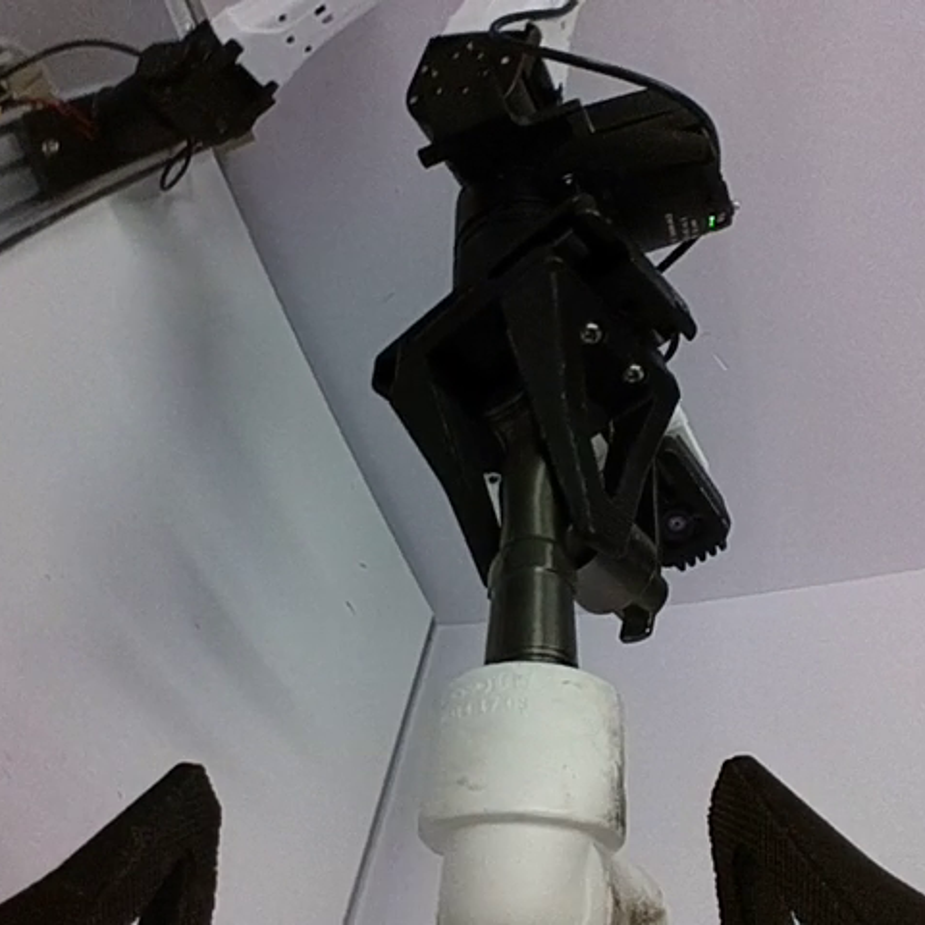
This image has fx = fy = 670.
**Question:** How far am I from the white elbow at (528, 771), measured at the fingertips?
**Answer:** Roughly 9 mm.

